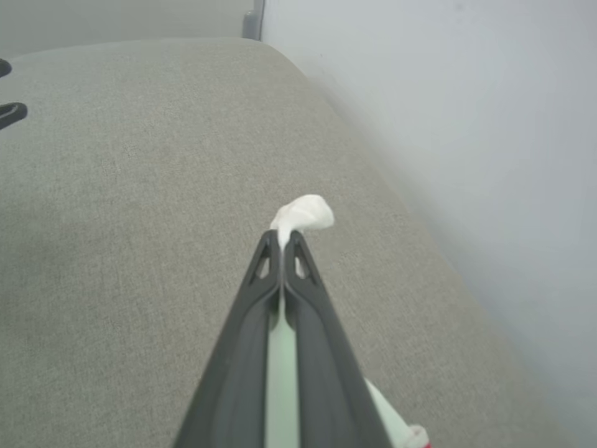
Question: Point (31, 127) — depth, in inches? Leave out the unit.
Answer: 13.3

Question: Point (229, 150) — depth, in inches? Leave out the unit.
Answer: 14.7

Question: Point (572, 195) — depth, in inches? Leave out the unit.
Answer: 15.0

